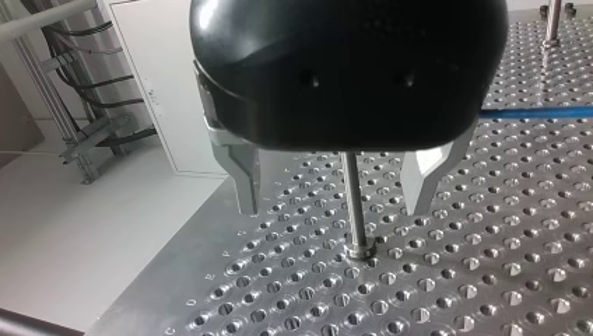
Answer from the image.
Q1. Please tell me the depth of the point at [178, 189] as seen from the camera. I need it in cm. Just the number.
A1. 171.9

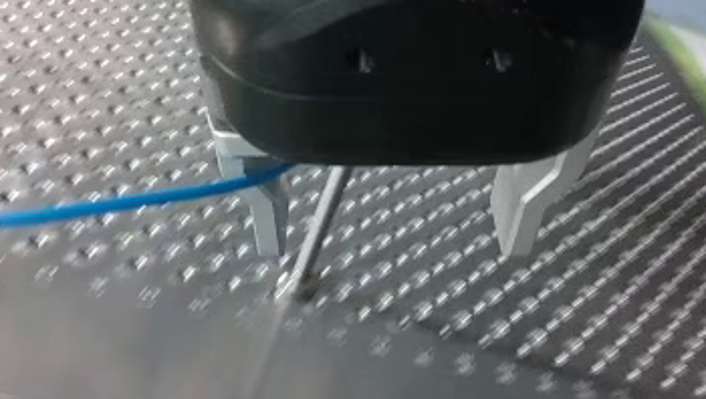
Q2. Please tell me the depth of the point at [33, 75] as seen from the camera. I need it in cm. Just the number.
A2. 32.8

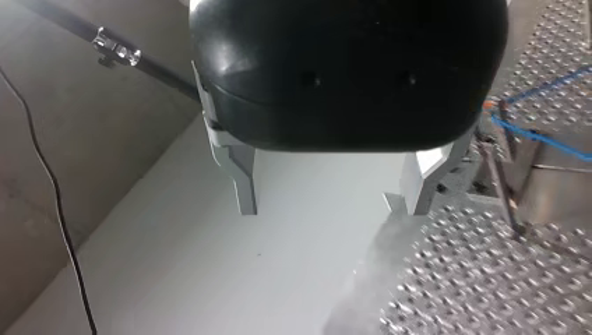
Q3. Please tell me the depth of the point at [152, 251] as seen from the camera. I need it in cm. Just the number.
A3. 196.5

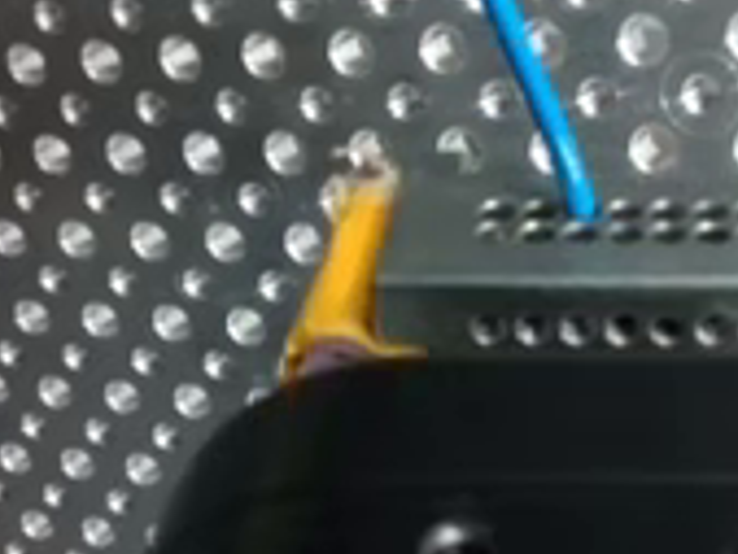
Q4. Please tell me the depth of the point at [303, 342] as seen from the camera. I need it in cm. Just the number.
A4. 12.6

